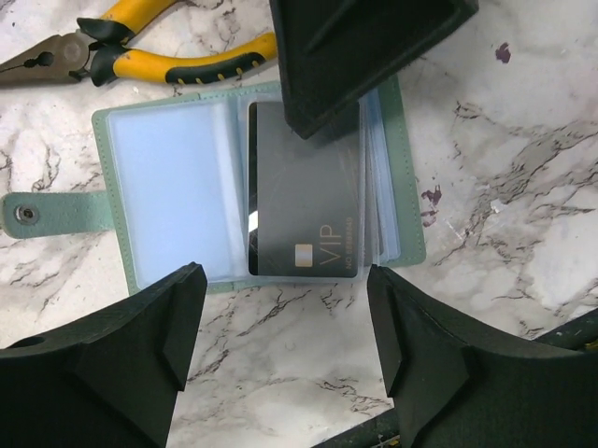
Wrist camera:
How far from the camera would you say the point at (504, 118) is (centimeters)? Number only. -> 18.5
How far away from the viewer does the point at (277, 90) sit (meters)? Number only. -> 0.190
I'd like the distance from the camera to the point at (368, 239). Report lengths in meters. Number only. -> 0.185
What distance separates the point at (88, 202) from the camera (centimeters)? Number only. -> 20.0
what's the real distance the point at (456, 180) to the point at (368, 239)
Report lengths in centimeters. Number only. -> 5.6
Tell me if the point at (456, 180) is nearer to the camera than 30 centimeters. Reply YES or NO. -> YES.
